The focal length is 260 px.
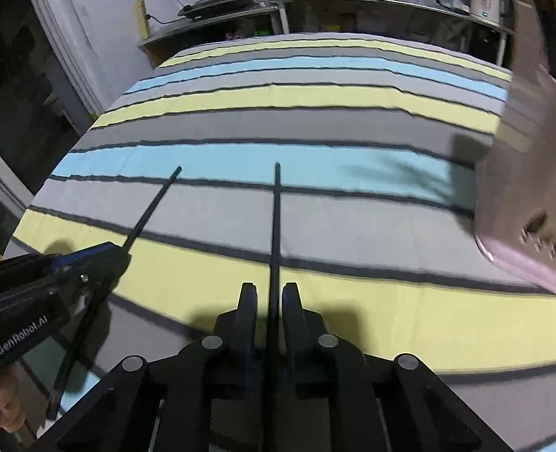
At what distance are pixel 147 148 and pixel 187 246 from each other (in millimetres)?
144

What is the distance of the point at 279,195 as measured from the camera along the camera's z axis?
0.556 feet

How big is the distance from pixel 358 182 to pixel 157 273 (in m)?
0.143

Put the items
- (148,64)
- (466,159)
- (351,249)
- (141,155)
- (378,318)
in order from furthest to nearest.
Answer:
(148,64) > (141,155) > (466,159) > (351,249) > (378,318)

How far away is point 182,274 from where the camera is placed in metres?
0.148

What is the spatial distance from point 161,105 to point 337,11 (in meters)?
1.244

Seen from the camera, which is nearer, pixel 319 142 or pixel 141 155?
pixel 319 142

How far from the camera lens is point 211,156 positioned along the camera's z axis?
0.206 metres

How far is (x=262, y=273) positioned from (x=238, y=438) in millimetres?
90

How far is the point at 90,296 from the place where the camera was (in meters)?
0.146

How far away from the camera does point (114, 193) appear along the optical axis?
0.675 ft

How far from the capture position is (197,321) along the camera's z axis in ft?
0.426

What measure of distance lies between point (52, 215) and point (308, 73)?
0.344 meters

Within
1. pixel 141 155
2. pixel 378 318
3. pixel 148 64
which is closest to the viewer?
pixel 378 318

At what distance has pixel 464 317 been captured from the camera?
104 mm

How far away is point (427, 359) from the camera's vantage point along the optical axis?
0.320 feet

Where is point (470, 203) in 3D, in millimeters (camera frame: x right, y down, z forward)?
(132, -15, 142)

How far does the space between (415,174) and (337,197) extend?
0.061m

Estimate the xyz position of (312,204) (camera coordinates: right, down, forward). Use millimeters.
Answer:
(22, -13, 161)

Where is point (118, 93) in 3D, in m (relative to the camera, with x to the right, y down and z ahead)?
(-0.778, -0.654, 0.979)

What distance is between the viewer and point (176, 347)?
0.122 meters

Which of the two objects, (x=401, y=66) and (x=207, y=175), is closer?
(x=207, y=175)

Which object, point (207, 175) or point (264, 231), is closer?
point (264, 231)
